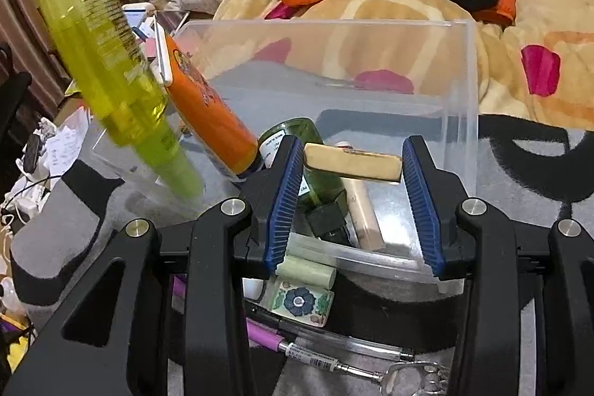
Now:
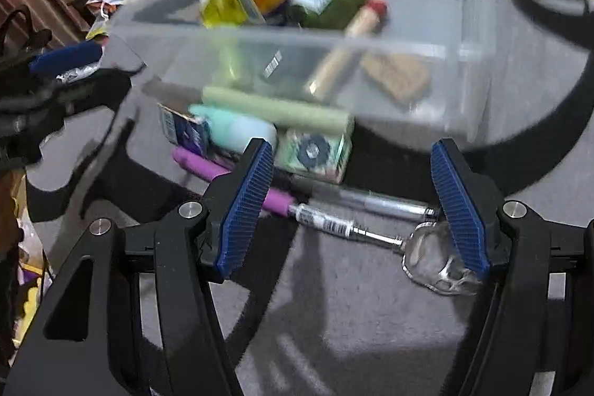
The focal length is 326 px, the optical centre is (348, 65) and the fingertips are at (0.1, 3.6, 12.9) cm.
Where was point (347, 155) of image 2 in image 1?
[330, 306]
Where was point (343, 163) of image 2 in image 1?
[326, 312]
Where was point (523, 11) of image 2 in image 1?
[504, 159]
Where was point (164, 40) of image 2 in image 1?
[142, 168]
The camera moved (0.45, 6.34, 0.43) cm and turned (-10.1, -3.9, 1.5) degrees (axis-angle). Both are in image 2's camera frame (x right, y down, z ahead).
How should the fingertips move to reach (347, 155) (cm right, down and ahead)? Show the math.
Same point in image 1: (330, 306)
Lens distortion: too large to triangulate
Depth ≈ 17.5 cm
Right of the camera ≈ -0.1 cm
Down from the camera ≈ 5.0 cm
Offset = (right, down, depth) − fingertips = (-0.1, 5.0, 17.5) − (0.1, 3.6, 12.9) = (-0.2, 1.4, 4.6) cm
Between the fingers? no
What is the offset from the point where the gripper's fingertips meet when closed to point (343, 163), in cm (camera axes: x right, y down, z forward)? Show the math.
Same point in image 1: (326, 312)
Lens distortion: too large to triangulate
Depth ≈ 16.8 cm
Right of the camera ≈ -0.3 cm
Down from the camera ≈ 5.2 cm
Offset = (right, down, depth) − fingertips = (-0.3, 5.2, 16.8) − (0.1, 3.6, 12.9) = (-0.4, 1.6, 3.9) cm
Between the fingers? no
